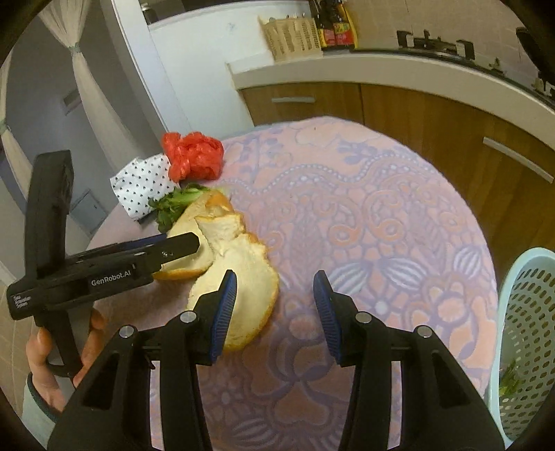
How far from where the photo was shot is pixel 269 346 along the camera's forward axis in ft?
0.401

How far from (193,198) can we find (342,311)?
8.04 inches

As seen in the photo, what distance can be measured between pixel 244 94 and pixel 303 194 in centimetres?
51.3

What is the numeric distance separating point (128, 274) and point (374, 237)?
173mm

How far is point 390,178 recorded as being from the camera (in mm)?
188

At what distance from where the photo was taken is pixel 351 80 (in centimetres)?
29.3

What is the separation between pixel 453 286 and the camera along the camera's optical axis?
0.343 ft

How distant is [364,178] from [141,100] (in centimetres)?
76.6

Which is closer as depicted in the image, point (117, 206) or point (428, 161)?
point (428, 161)

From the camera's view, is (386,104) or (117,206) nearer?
(386,104)

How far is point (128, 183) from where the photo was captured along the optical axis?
0.228m

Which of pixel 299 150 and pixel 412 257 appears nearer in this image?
pixel 412 257

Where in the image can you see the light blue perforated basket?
(524, 333)

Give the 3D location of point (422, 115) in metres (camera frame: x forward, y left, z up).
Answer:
(0.246, -0.230, 0.174)

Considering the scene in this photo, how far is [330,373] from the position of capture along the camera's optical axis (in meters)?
0.100

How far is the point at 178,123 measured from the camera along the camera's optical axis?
48.5 cm

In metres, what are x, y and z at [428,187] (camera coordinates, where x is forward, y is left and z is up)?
(0.166, -0.146, 0.037)

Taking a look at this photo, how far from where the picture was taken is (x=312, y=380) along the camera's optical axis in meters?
0.100
